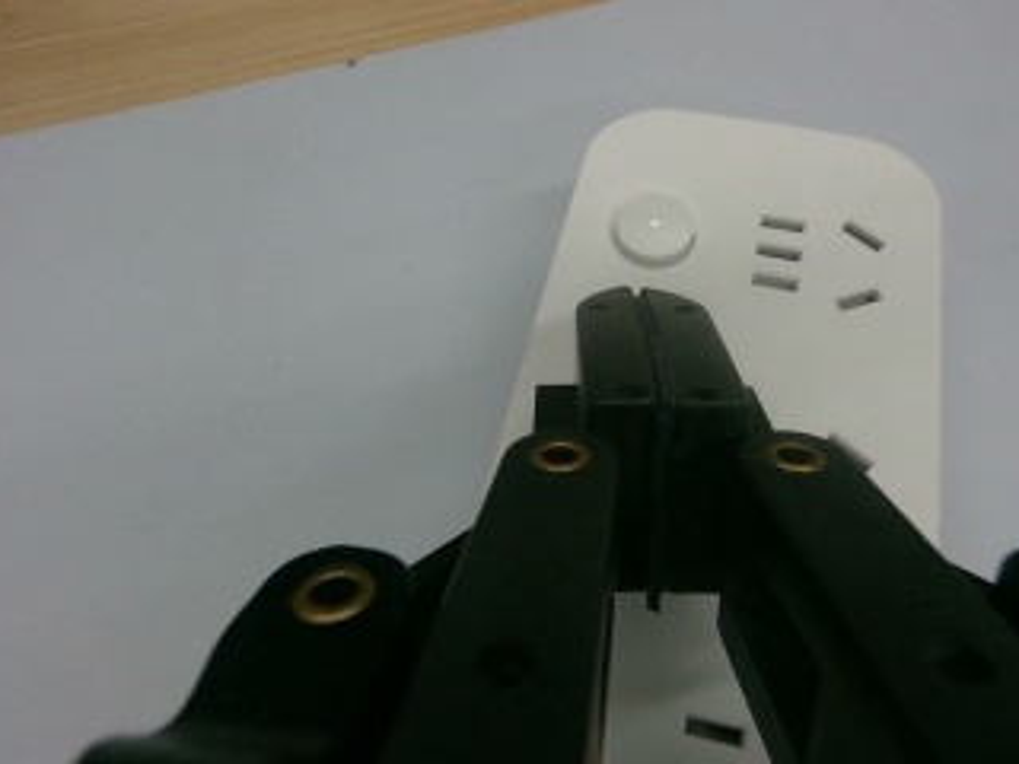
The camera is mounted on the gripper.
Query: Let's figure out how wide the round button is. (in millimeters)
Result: about 14 millimetres
